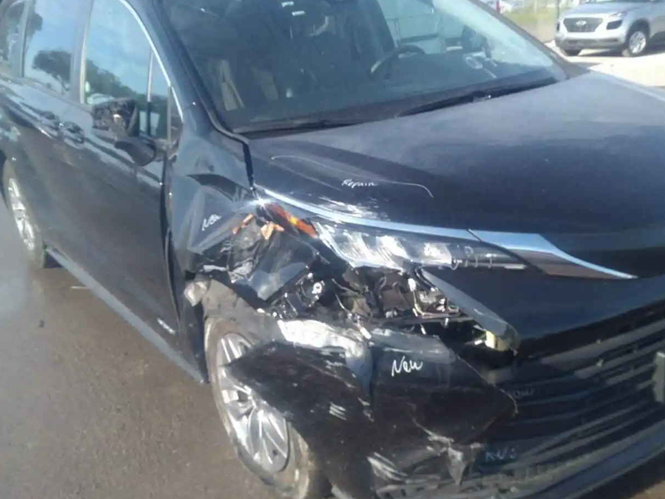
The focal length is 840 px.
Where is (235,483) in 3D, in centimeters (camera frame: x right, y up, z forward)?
(-37, -91, 327)

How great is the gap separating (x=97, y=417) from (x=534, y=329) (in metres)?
2.35

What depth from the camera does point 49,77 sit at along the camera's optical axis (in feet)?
15.2

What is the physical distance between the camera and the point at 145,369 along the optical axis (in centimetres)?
432

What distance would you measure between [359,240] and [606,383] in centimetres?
82

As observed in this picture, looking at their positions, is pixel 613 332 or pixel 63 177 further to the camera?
pixel 63 177

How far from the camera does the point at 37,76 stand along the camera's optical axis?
4848 mm

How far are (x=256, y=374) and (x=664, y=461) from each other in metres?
1.61

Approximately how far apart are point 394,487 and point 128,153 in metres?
1.81

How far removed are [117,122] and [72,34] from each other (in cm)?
119

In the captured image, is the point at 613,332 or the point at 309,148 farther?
the point at 309,148

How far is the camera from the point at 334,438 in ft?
8.00

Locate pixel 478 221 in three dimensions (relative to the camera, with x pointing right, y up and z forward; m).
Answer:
(0.42, 0.08, 2.42)

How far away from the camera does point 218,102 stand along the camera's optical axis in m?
3.18

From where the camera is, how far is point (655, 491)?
9.62 feet

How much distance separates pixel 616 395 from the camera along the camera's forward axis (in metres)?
2.44

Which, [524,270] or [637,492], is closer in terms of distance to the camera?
[524,270]

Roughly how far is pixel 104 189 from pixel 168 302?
73cm

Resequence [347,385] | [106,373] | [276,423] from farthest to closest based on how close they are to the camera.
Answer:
1. [106,373]
2. [276,423]
3. [347,385]

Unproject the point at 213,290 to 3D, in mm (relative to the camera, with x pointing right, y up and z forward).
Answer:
(-410, -142, 2937)

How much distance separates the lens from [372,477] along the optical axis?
7.91 ft

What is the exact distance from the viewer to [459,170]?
2.63 metres

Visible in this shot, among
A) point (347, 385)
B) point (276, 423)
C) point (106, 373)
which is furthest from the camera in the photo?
point (106, 373)
